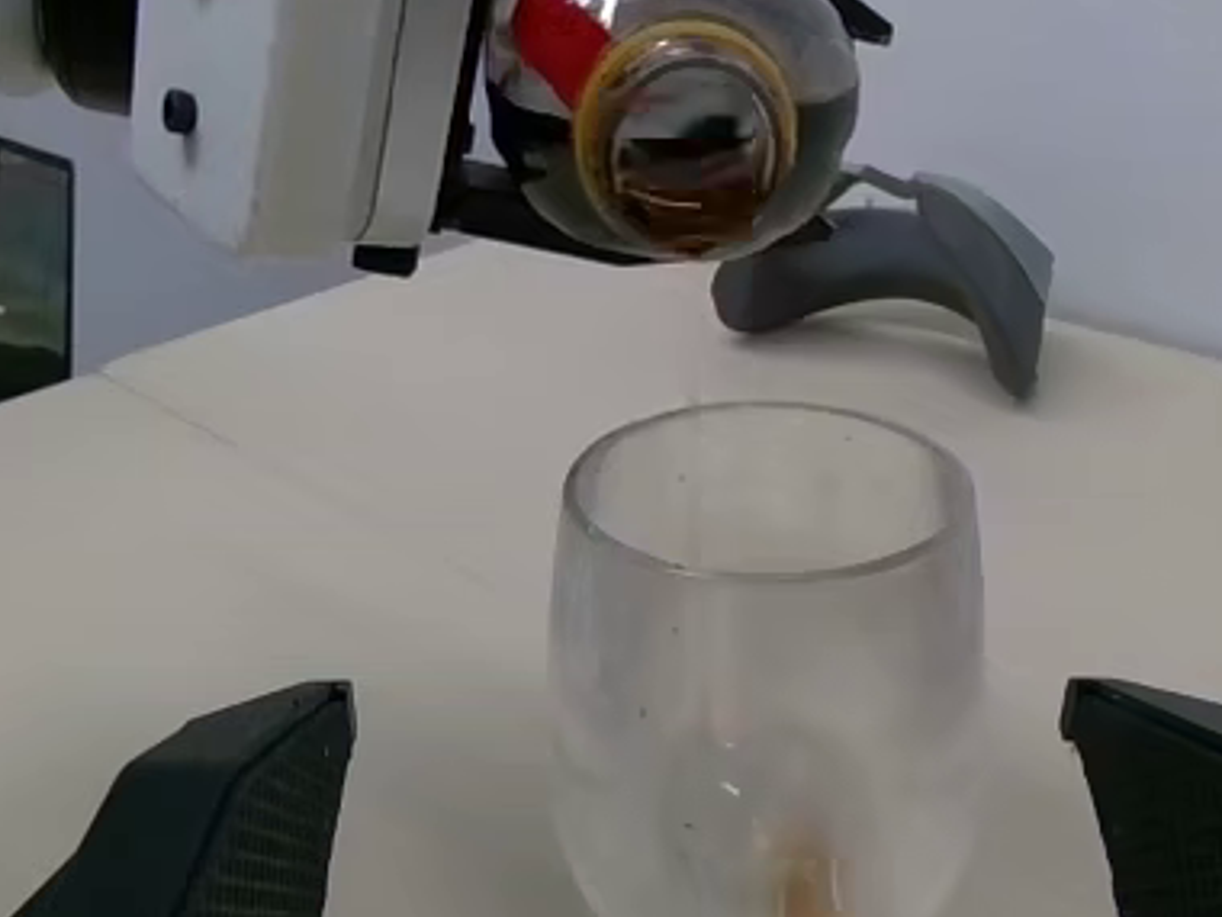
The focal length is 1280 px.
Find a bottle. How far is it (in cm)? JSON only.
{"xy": [673, 85], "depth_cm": 15.1}
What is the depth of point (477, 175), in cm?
18.5
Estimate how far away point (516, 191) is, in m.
0.18
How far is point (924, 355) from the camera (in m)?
0.60
